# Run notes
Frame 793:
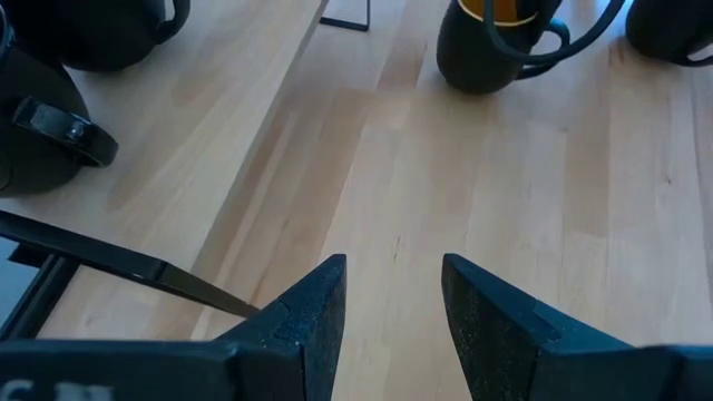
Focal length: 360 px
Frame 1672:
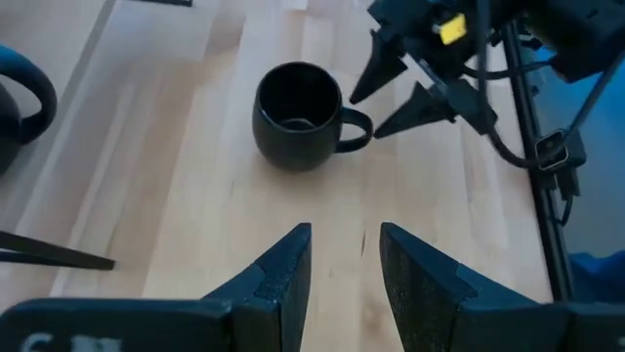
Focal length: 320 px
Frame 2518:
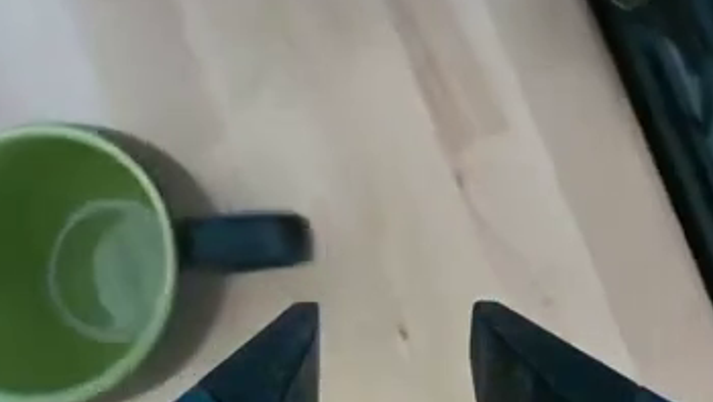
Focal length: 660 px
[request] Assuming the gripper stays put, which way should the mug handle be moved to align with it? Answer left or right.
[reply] right
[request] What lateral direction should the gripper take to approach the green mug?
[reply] left
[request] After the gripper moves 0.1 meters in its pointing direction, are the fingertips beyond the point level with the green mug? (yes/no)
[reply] no
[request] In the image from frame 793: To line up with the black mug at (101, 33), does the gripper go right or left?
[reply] left
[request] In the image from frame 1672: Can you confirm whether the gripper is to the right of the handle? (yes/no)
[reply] no
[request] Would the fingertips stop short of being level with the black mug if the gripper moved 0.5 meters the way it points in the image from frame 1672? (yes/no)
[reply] no
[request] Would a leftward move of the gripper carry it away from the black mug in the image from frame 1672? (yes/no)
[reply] no
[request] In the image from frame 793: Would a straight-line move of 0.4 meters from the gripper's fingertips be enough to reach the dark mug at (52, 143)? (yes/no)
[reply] yes
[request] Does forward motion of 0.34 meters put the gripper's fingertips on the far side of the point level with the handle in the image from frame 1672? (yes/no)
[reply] yes
